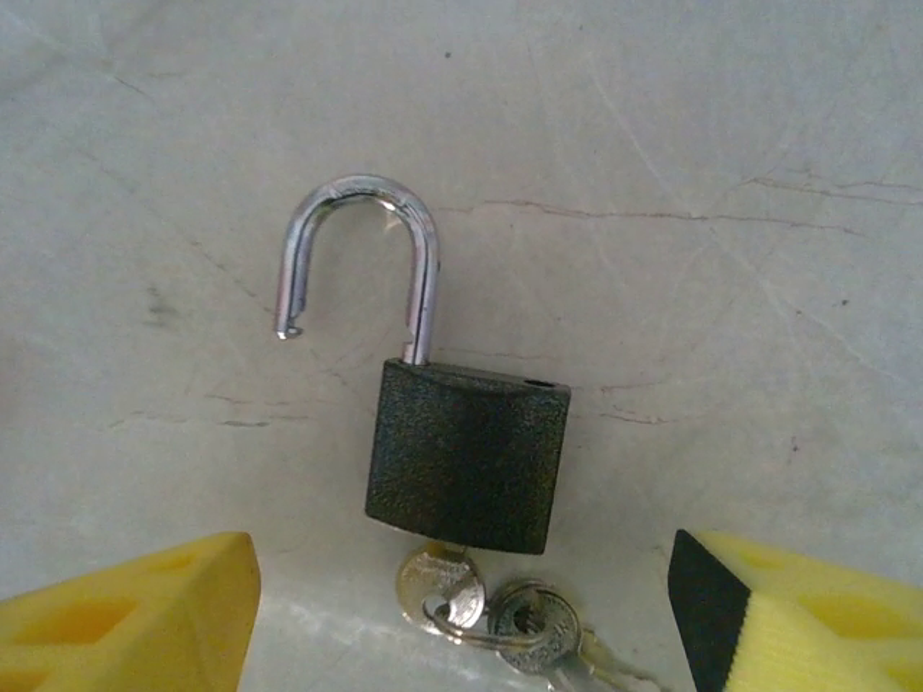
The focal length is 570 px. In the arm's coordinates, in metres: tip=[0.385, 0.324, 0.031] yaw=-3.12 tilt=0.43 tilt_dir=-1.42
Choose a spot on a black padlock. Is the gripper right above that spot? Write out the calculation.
Black padlock: at (465, 454)
Spot straight below the gripper: (464, 554)
Error right in the picture: about 0.000 m
Error up in the picture: about 0.017 m
Picture right, in the arm's axes = (cos(yaw), sin(yaw)) = (cos(-3.12), sin(-3.12)) = (-1.000, -0.022)
Picture up, in the arm's axes = (-sin(yaw), cos(yaw)) = (0.022, -1.000)
Move = error right * picture right + error up * picture up = 0.000 * (-1.000, -0.022) + 0.017 * (0.022, -1.000) = (0.000, -0.017) m
Target = tip + move = (0.385, 0.324) + (0.000, -0.017) = (0.385, 0.307) m
Length of the move = sqrt(0.000^2 + (-0.017)^2) = 0.017 m
Lined up (within 0.02 m)? 0.017 < 0.02, so yes
